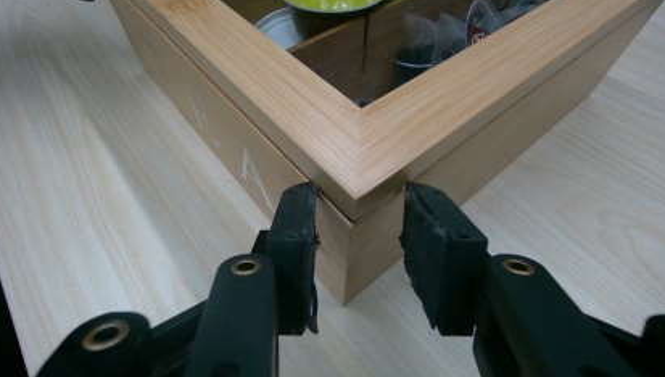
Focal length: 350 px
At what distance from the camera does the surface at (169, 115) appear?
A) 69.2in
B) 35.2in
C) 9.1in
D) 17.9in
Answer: C
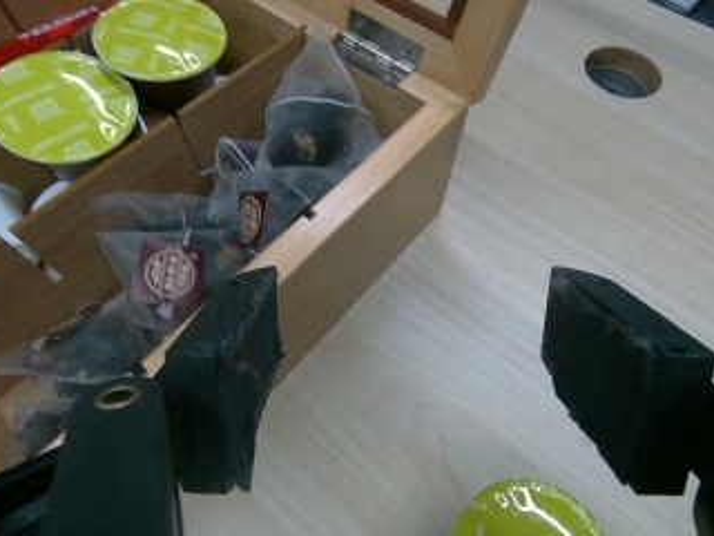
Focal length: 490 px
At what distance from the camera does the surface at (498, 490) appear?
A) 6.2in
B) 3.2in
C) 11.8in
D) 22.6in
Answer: A
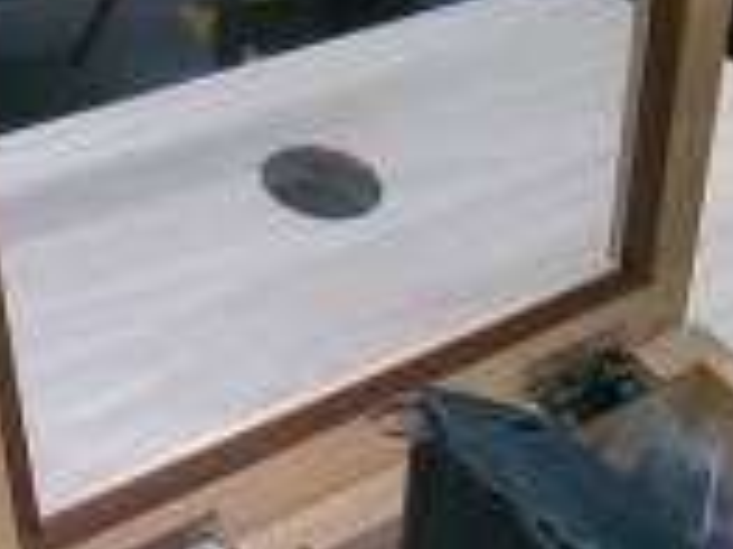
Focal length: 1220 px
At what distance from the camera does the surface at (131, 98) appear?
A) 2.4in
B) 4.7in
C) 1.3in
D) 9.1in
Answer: D
